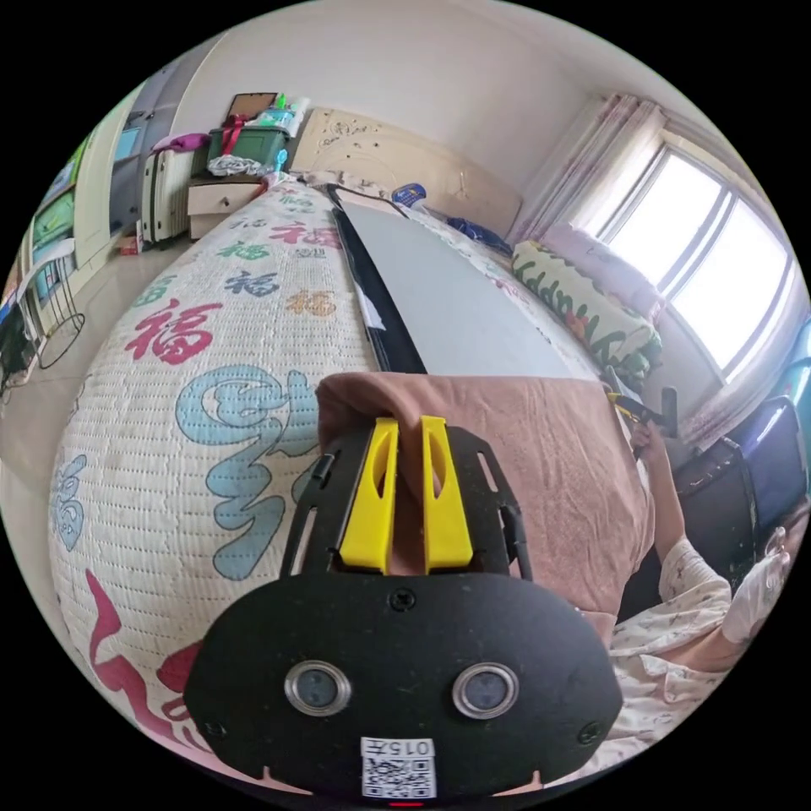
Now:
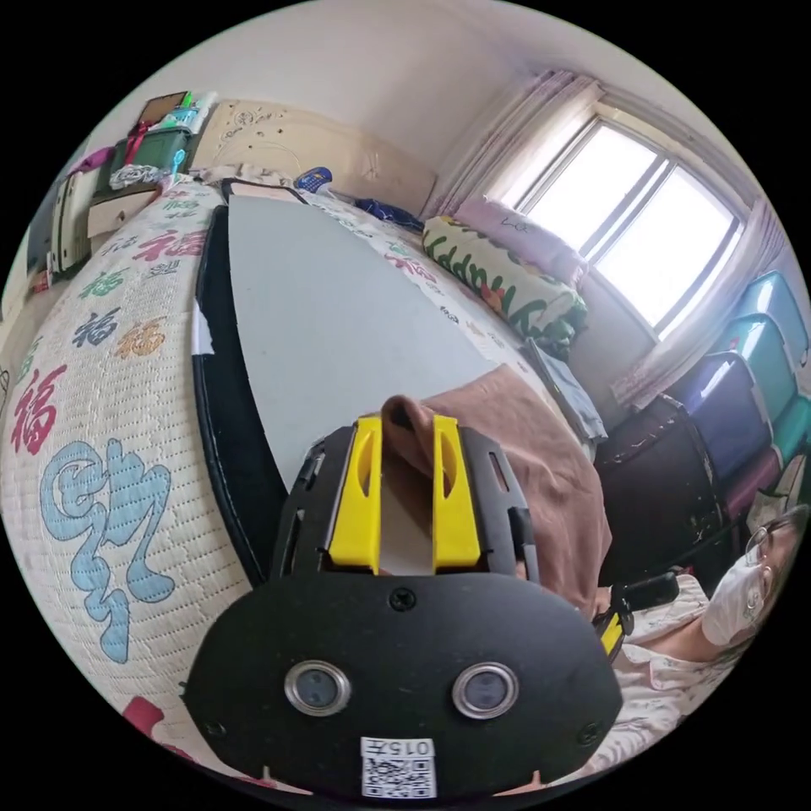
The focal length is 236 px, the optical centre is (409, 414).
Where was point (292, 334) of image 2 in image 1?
[441, 329]
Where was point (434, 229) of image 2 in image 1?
[523, 253]
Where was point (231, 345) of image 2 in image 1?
[397, 327]
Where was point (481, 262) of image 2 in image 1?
[568, 289]
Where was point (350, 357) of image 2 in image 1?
[483, 356]
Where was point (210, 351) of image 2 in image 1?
[382, 327]
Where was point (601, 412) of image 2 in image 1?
[669, 451]
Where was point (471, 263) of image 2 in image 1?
[559, 289]
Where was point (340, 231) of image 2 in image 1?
[445, 248]
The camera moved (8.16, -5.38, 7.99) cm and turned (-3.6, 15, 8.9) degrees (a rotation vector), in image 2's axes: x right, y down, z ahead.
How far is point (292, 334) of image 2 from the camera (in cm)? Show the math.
In image 1: (441, 329)
Lens distortion: too large to triangulate
Estimated depth ~ 26.8 cm
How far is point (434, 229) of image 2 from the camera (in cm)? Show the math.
In image 1: (523, 253)
Lens distortion: too large to triangulate
Estimated depth ~ 117.3 cm
